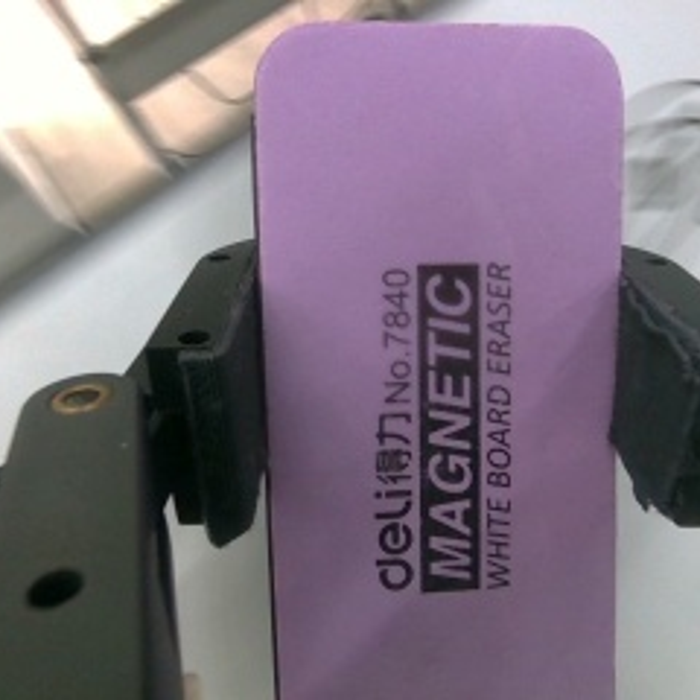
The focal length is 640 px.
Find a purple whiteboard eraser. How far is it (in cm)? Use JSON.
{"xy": [438, 147], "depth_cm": 9.8}
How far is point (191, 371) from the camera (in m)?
0.078
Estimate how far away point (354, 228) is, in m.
0.098
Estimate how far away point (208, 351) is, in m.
0.079
